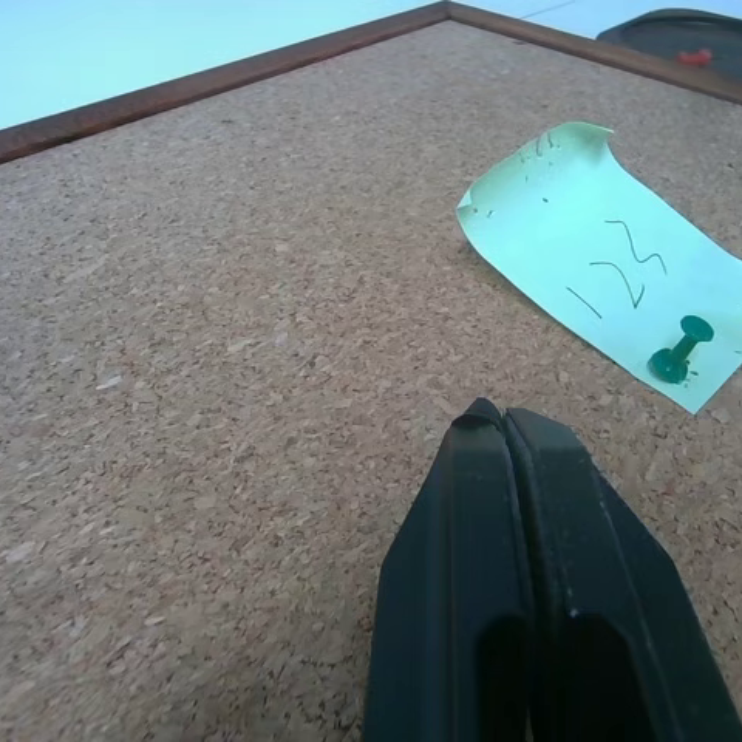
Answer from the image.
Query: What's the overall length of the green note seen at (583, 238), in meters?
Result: 0.071 meters
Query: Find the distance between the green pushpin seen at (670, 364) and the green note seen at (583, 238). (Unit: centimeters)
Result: 4.3 centimeters
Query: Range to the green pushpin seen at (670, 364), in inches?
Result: 4.9 inches
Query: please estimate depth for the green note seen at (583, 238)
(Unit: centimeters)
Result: 15.1 centimeters
